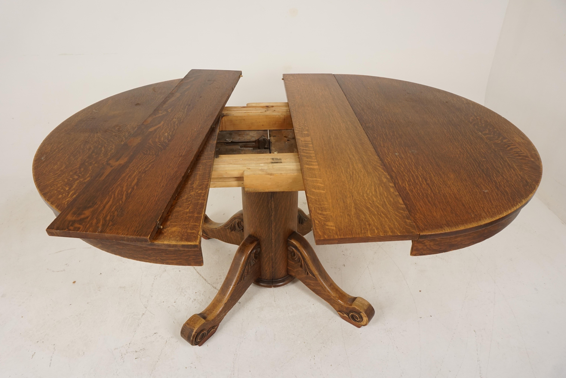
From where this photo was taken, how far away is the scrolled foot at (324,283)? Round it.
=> ~2.1 m
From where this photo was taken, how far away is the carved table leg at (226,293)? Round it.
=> ~2.0 m
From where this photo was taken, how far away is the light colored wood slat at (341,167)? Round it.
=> ~1.5 m
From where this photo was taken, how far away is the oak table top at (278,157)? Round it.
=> ~1.7 m
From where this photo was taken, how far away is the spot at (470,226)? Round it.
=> ~1.3 m
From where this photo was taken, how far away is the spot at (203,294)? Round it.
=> ~2.2 m
